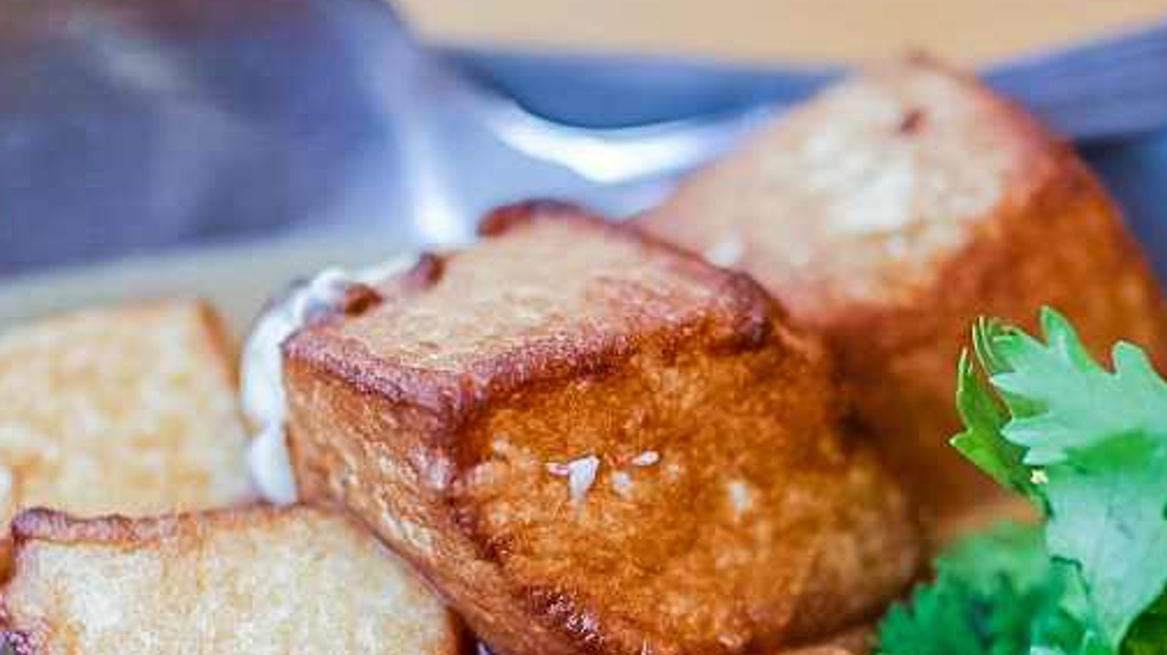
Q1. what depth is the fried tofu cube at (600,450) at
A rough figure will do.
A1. 14 cm

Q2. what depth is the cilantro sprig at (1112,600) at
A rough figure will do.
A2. 13 cm

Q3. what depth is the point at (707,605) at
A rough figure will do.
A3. 15 cm

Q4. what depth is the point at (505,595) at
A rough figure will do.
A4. 14 cm

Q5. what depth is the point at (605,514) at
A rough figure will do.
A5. 15 cm

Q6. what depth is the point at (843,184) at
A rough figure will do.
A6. 18 cm

